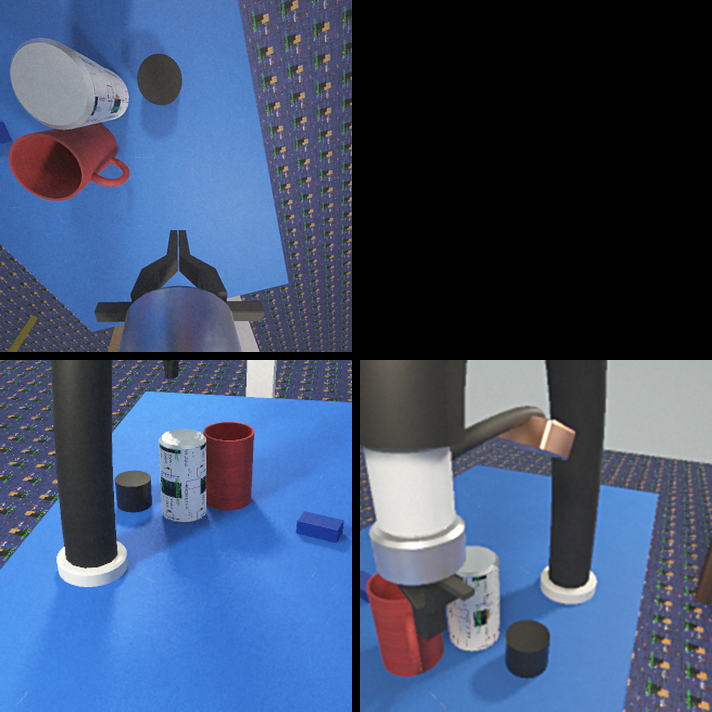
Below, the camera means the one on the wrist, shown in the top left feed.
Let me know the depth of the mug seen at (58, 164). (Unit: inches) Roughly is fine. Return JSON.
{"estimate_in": 9}
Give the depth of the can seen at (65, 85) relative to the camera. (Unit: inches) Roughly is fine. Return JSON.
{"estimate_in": 5}
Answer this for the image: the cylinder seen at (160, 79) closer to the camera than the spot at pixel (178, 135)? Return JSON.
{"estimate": true}
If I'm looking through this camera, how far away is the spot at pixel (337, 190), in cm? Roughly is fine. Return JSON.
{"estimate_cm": 131}
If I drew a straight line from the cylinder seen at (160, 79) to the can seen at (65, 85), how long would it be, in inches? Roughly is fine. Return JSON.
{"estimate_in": 4}
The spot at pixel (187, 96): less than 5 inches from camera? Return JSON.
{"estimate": false}
